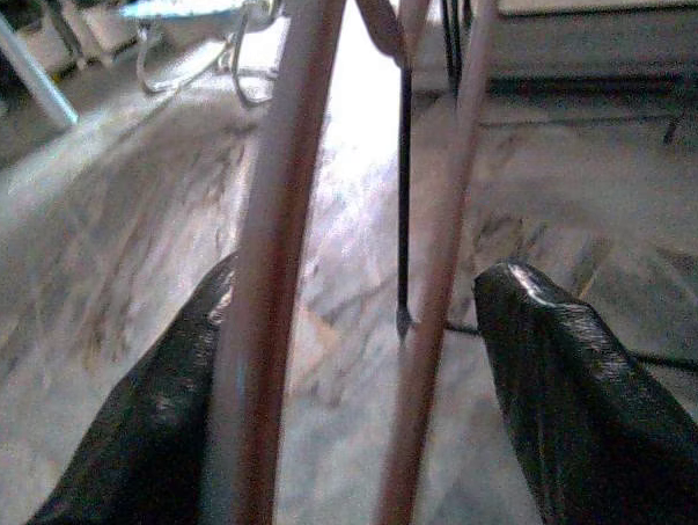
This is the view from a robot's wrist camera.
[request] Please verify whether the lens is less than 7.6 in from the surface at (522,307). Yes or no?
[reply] Yes.
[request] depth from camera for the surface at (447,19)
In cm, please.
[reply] 103.4 cm.
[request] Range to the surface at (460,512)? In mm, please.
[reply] 658 mm.
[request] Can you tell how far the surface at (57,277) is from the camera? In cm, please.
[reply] 109.0 cm.
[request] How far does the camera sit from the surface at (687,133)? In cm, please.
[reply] 104.3 cm.
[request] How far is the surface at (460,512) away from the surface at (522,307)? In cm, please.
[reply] 68.1 cm.
